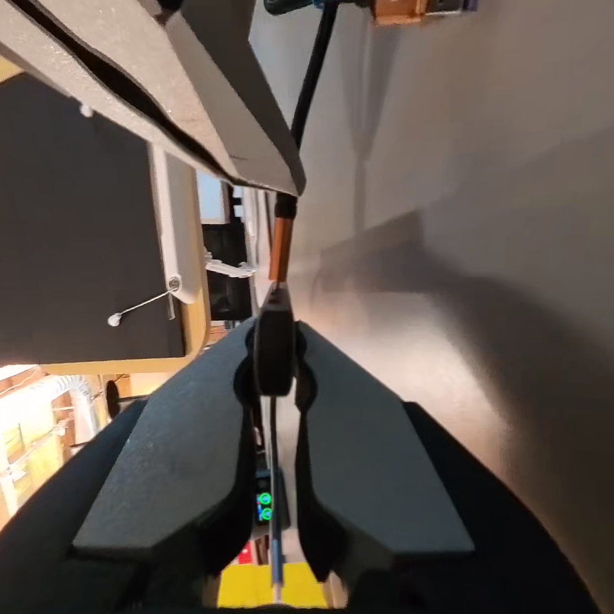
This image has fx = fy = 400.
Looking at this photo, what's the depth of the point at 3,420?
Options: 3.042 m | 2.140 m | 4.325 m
3.042 m
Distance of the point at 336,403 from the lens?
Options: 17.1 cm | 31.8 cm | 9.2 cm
9.2 cm
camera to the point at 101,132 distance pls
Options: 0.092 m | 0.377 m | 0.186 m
0.377 m
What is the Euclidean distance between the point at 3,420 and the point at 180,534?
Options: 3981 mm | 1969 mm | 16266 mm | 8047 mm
3981 mm
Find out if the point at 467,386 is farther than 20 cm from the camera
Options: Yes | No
No
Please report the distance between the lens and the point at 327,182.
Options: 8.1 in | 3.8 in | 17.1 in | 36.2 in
8.1 in
